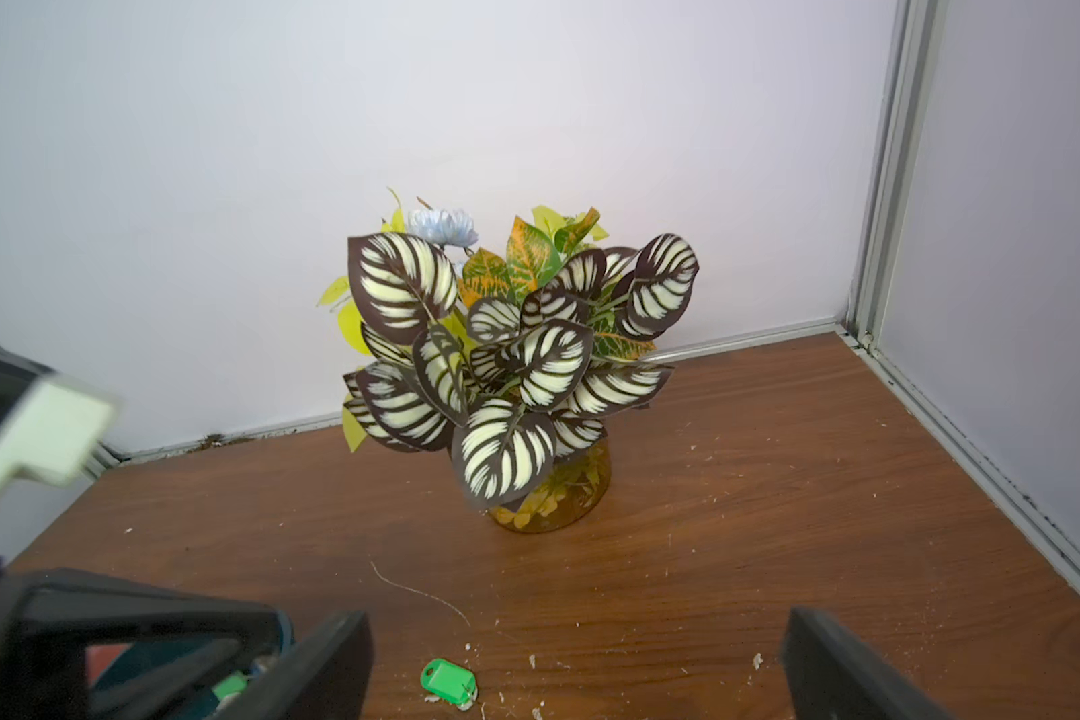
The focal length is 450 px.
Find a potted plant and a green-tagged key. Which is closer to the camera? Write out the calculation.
Potted plant: pixel (509, 343), depth ≈ 24.8 cm
Green-tagged key: pixel (446, 679), depth ≈ 35.7 cm
Compare the depths: 24.8 < 35.7
Closer: potted plant
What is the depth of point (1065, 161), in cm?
34.0
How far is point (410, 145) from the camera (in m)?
0.51
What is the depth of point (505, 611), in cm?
39.7
